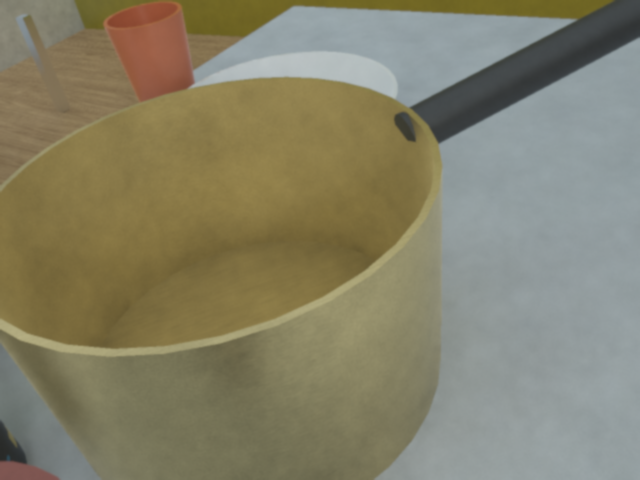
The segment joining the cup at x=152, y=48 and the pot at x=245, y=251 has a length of 0.208 m.
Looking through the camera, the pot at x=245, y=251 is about 0.400 m away.
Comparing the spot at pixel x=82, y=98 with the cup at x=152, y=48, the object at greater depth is the spot at pixel x=82, y=98.
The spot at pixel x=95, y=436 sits 0.228 m from the camera.
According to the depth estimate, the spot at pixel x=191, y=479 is 0.230 m from the camera.
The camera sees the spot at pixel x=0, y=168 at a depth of 2.121 m.
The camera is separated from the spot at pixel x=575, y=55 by 0.288 m.
